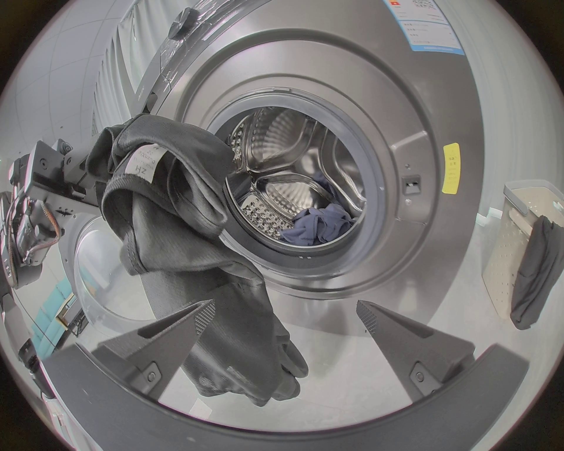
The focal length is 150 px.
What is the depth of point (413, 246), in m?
0.169
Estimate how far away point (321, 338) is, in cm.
42.0
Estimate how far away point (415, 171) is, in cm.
12.7
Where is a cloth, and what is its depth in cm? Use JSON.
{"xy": [316, 227], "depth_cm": 34.4}
